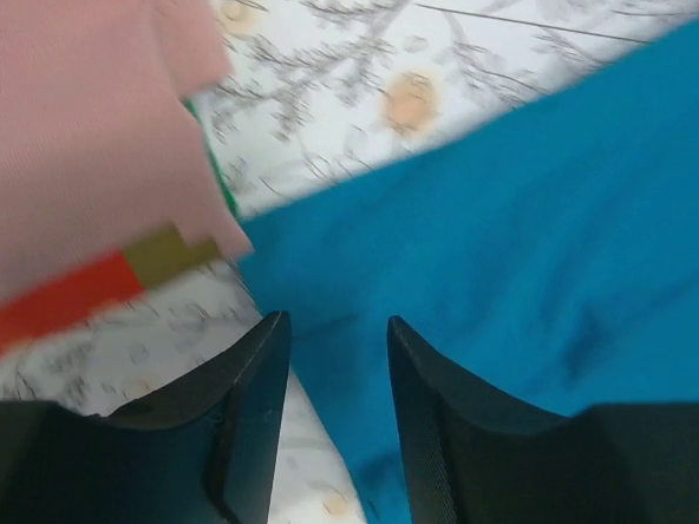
Input: I'd like the distance from the camera to the spot at pixel (x=161, y=306).
(A) 9.2 cm
(B) 16.1 cm
(C) 5.3 cm
Output: B
Input: what depth is the spot at pixel (x=129, y=246) at
(A) 4.9 cm
(B) 7.1 cm
(C) 3.3 cm
(D) 10.5 cm
Output: D
Input: Please report the distance between the lens and the spot at pixel (x=449, y=379).
(A) 9.0 cm
(B) 1.4 cm
(C) 2.6 cm
(D) 4.9 cm
Output: A
Input: Which is closer: the spot at pixel (x=208, y=412), the spot at pixel (x=469, y=149)?
(A) the spot at pixel (x=208, y=412)
(B) the spot at pixel (x=469, y=149)
Output: A
